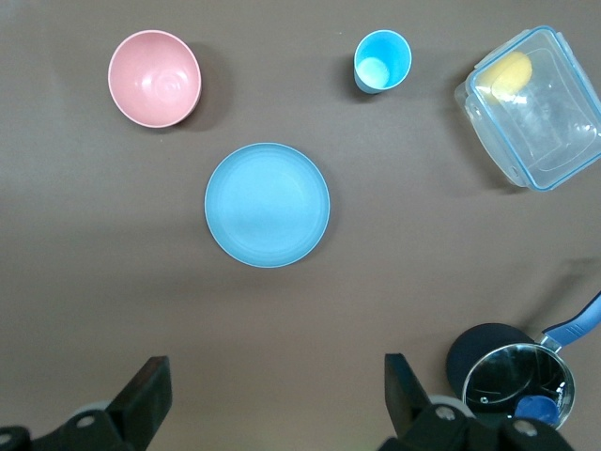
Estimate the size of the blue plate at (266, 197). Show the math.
Actual size ~ 20.1 cm
Edge pixels: (267, 143), (267, 267)
Apparent size = 267 - 143 = 124 px
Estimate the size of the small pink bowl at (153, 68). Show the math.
Actual size ~ 13.8 cm
Edge pixels: (154, 30), (154, 127)
Apparent size = 127 - 30 = 97 px
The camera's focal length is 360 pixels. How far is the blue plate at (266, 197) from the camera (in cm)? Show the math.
Depth = focal length * actual size / apparent size = 360 * 20.1 / 124 = 58.4 cm
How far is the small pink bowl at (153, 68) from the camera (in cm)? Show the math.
Depth = focal length * actual size / apparent size = 360 * 13.8 / 97 = 51.2 cm
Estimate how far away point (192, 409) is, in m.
0.659
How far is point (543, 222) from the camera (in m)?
0.593
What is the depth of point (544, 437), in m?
0.091
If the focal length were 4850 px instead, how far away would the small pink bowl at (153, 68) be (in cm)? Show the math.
Depth = focal length * actual size / apparent size = 4850 * 13.8 / 97 = 690.0 cm
